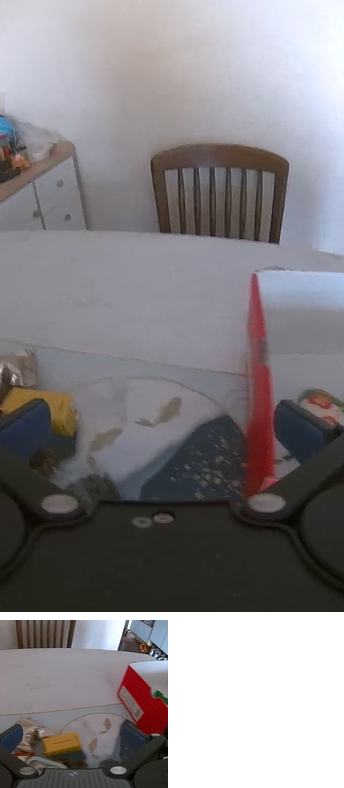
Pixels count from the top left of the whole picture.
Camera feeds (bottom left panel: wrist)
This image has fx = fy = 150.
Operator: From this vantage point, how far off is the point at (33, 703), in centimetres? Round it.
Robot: 38cm
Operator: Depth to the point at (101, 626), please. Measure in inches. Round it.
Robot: 49in
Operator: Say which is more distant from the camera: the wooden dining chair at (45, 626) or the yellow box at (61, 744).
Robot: the wooden dining chair
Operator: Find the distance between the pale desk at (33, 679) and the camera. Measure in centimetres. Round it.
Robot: 44cm
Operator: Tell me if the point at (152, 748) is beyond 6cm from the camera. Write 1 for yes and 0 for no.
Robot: 1
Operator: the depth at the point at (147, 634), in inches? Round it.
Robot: 99in
